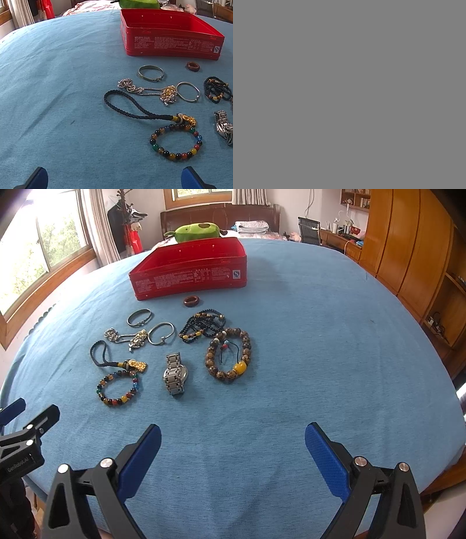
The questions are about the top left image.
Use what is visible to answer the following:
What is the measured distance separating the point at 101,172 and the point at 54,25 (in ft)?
2.171

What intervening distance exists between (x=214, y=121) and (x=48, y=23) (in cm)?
77.2

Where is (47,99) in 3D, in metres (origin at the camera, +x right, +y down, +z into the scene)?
(-0.113, 0.006, 0.251)

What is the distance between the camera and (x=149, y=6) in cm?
61.9

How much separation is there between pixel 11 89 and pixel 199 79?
1.243 ft

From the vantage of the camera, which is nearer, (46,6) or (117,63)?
(117,63)

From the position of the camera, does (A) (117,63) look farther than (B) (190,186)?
Yes

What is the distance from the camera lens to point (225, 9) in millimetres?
1900

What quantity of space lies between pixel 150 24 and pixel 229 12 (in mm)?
2366

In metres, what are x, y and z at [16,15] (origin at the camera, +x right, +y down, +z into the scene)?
(-1.160, -1.018, 1.509)

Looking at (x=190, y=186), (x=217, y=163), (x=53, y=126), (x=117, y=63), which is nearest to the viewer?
(x=190, y=186)

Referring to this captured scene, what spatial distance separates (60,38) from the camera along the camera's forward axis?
0.466 m

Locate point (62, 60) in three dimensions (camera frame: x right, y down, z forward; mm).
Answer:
(-121, -81, 350)

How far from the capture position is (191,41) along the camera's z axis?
0.322 meters

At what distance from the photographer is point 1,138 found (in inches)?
8.05

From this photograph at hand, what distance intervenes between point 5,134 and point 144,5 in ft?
2.209

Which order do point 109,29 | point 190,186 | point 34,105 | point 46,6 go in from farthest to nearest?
point 46,6 → point 109,29 → point 34,105 → point 190,186

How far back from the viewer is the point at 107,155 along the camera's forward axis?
0.181 meters

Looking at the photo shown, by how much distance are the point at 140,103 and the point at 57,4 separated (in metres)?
2.918

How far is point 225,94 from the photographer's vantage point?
0.839 feet

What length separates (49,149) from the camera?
19.0cm

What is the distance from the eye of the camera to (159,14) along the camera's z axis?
0.481 meters

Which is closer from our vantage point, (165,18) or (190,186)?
(190,186)
